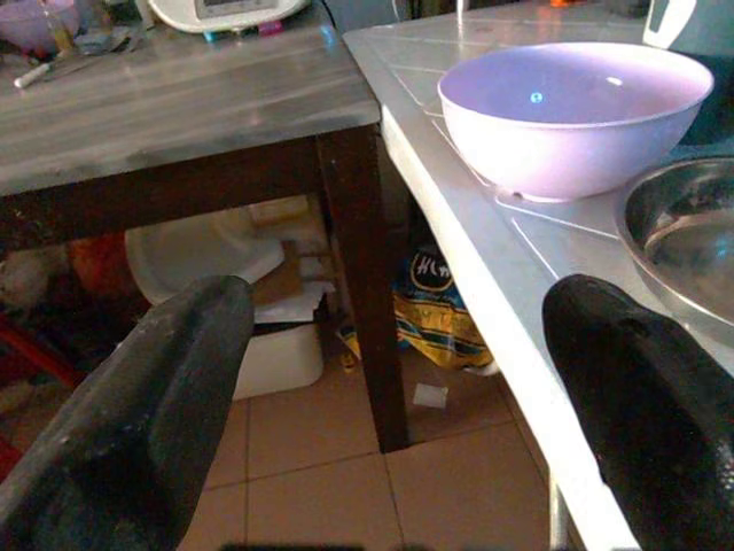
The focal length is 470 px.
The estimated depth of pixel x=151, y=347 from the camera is 6.8 cm.
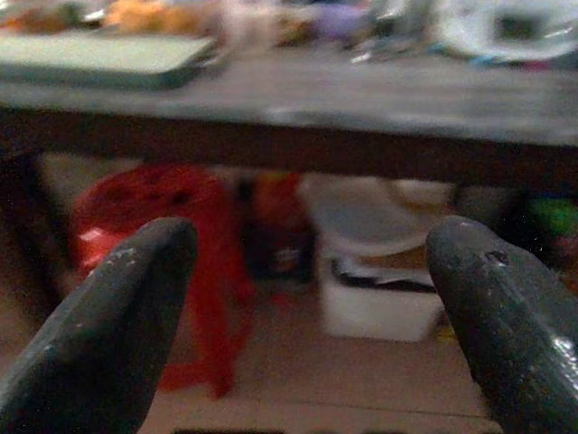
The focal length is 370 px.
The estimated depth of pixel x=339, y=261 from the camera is 90.1 cm.
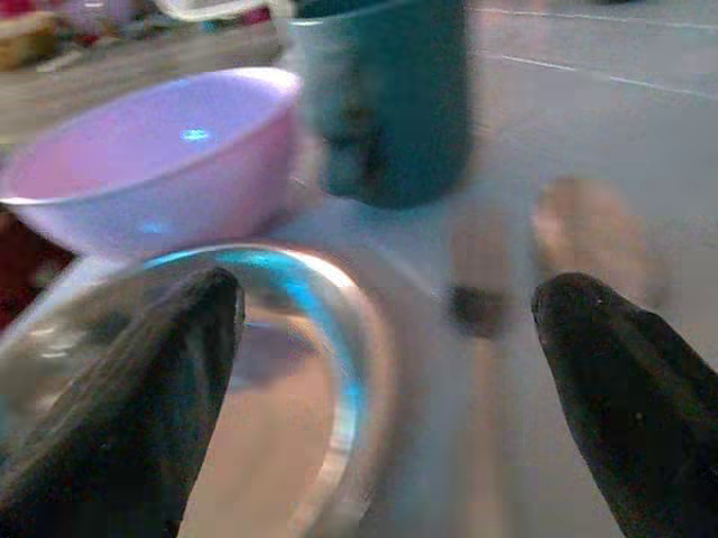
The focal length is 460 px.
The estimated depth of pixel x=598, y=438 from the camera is 7.6 cm.
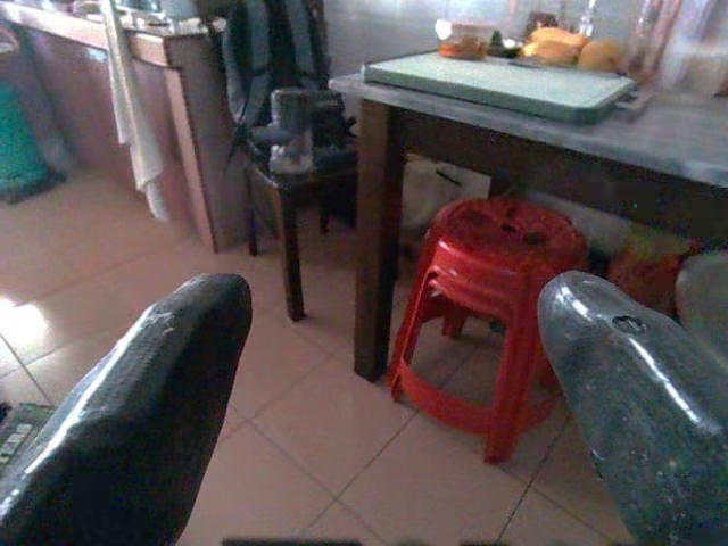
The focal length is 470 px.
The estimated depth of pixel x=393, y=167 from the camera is 81.5 cm.
